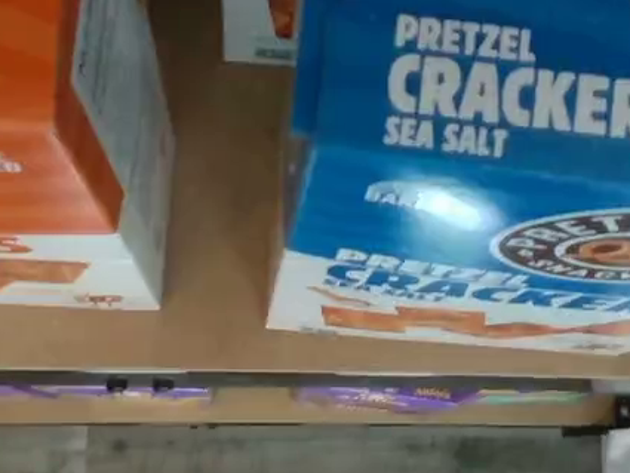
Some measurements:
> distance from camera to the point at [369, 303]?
I'd say 27.6 centimeters.
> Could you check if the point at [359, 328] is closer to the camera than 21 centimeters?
No.
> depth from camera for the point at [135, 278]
Maybe 28.9 centimeters.
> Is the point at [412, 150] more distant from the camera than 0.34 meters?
No.
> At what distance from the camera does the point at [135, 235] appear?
Roughly 26.0 centimeters.
